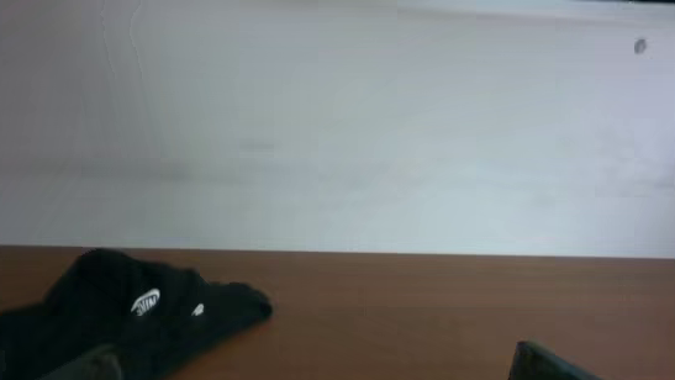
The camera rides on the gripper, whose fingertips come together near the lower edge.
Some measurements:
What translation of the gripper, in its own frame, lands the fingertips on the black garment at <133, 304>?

211 mm to the left, 211 mm down, 296 mm forward

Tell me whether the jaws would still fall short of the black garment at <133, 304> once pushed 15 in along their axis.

no

